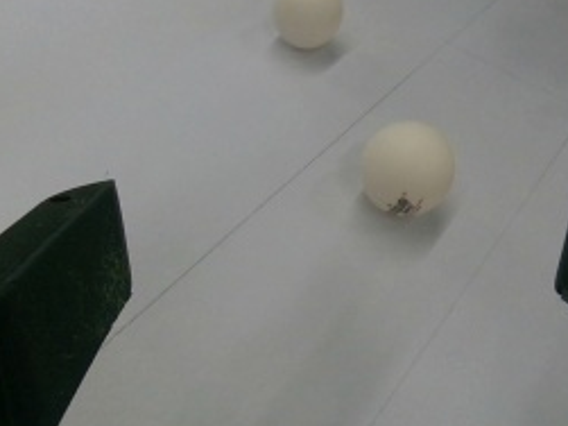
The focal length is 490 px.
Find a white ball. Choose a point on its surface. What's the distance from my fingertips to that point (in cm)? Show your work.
Where the fingertips would meet: pixel (333, 225), depth ≈ 10.8 cm
White ball: pixel (406, 155), depth ≈ 19.6 cm
Forward = object depth - fingertip depth = 19.6 - 10.8 = 8.8 cm
Right of the fingertips ≈ 3.3 cm
Down from the fingertips ≈ -3.2 cm
Total distance = √(forward² + right² + down²) = √(8.8² + 3.3² + (-3.2)²) = 9.9 cm
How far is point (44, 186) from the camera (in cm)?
21.6
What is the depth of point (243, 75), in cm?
27.1
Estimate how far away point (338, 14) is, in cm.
27.1
